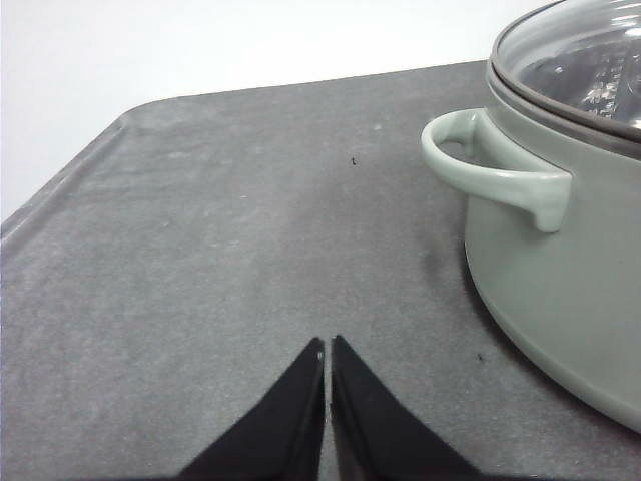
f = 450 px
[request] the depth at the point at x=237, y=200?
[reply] 433 millimeters
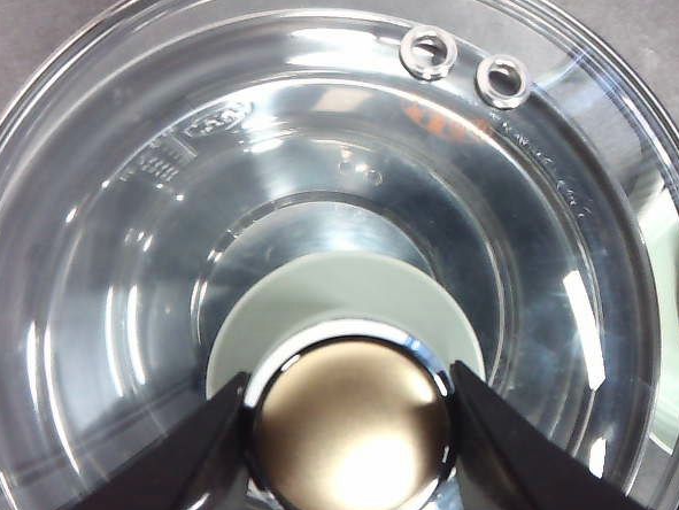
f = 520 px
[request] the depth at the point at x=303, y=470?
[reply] 92 millimeters
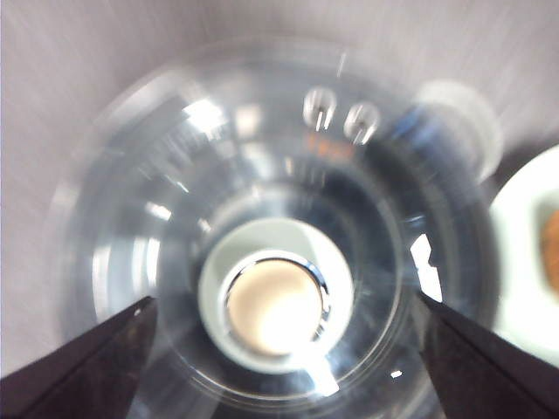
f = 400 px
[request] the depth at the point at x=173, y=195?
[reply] 272 millimeters
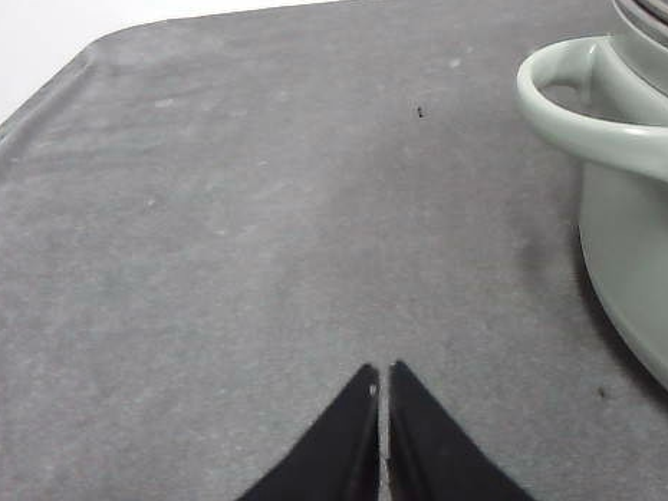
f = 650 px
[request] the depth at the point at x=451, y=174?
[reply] 390 millimeters
